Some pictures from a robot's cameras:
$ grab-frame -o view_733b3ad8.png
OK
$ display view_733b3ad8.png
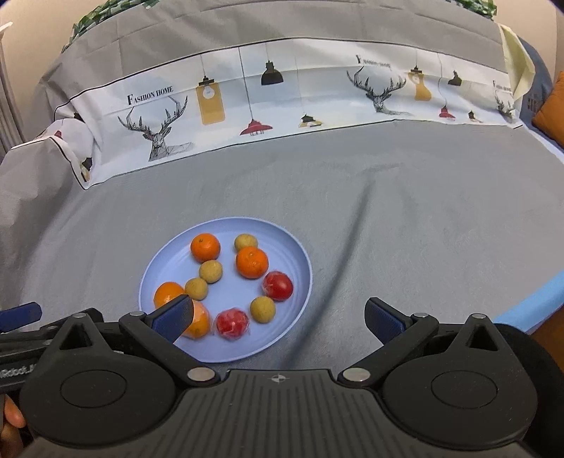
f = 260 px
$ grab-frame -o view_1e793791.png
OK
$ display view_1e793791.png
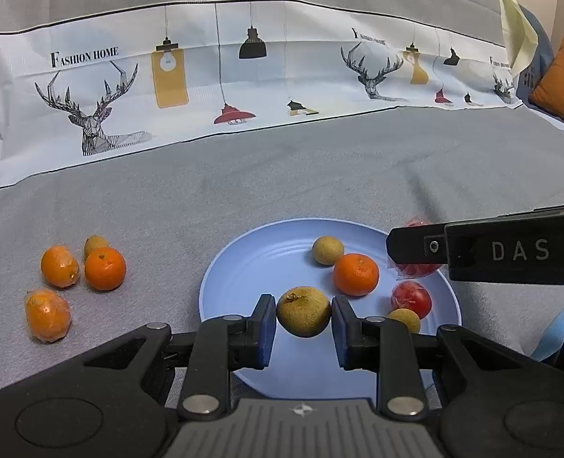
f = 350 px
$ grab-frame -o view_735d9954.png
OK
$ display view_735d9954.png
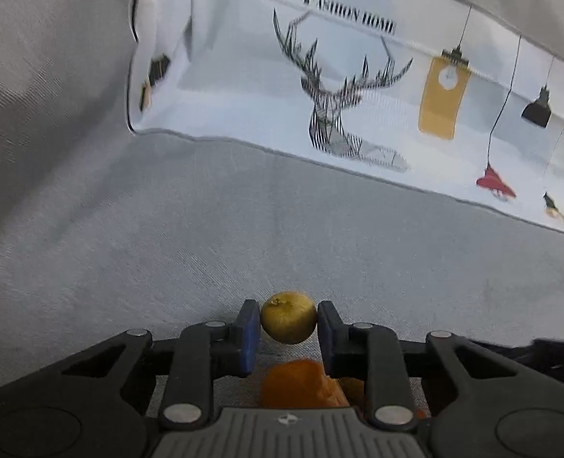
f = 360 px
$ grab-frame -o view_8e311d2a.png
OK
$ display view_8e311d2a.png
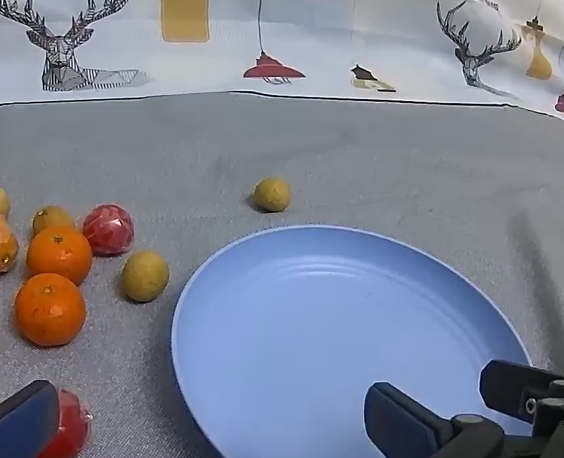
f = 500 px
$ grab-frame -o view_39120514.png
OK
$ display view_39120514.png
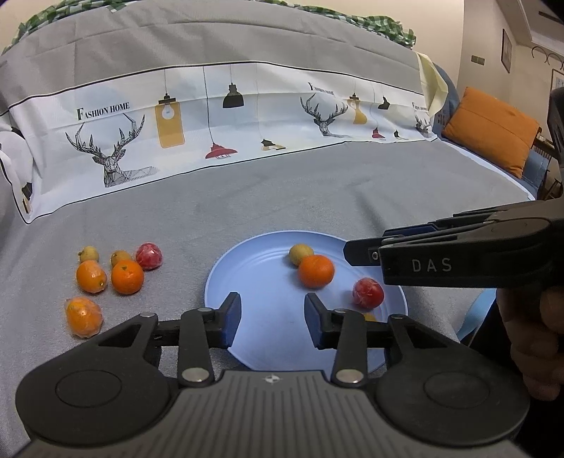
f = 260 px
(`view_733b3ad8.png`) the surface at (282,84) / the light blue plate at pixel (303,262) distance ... 52.1 cm
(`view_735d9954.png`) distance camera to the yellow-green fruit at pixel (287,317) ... 13.9 cm
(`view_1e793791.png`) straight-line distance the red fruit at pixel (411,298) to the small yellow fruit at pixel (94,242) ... 27.6 cm
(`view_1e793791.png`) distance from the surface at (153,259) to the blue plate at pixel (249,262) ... 9.3 cm
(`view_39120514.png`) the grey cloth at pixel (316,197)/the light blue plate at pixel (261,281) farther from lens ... The grey cloth
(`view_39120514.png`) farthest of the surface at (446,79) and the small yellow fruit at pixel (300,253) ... The surface at (446,79)
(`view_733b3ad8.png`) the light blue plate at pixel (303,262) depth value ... 29.6 cm
